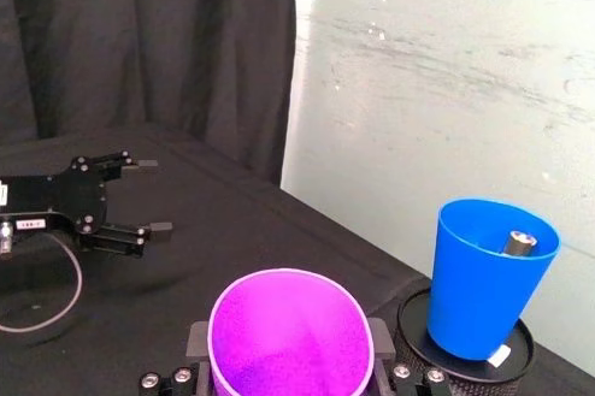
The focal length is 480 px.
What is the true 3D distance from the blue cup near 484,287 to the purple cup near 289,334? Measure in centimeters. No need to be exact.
13 centimeters
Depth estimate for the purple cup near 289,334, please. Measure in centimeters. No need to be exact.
17 centimeters
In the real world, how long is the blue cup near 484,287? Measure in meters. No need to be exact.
0.09 meters
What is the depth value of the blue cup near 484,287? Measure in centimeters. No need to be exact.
25 centimeters
